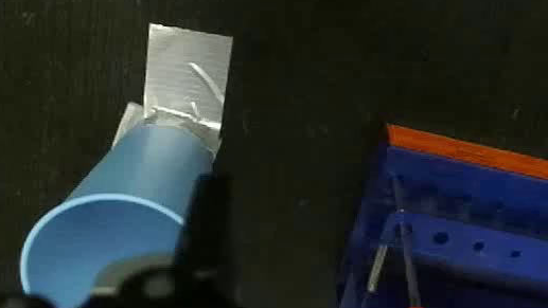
Tell me if pixel (204, 13) is beyond 30in from the camera. No
What's the z-distance of pixel (267, 47) from the camera in inches? Digits only. 19.0
How far does the camera sit from pixel (383, 231) in inches? Digits only. 18.6
